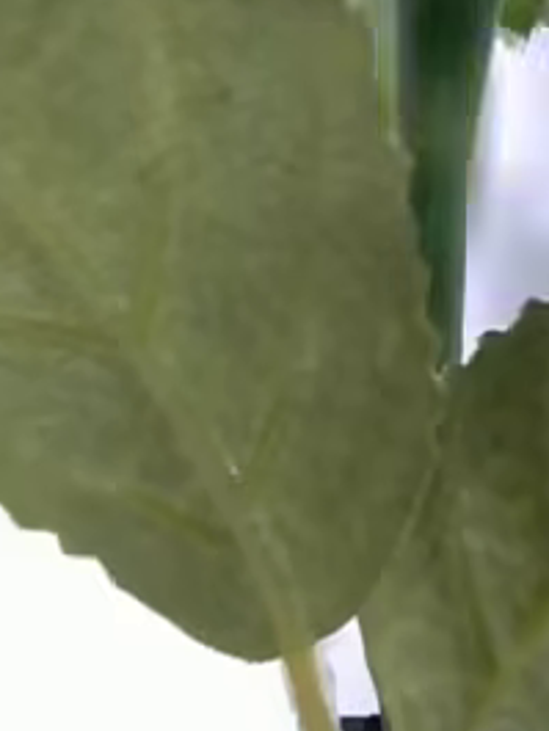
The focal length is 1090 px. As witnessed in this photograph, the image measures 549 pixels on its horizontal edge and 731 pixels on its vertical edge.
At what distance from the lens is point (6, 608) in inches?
12.16

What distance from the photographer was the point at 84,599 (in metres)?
0.312

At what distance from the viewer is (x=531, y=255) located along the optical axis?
29.6 centimetres

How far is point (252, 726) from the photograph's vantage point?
1.098ft

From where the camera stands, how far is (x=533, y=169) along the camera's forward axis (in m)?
0.287
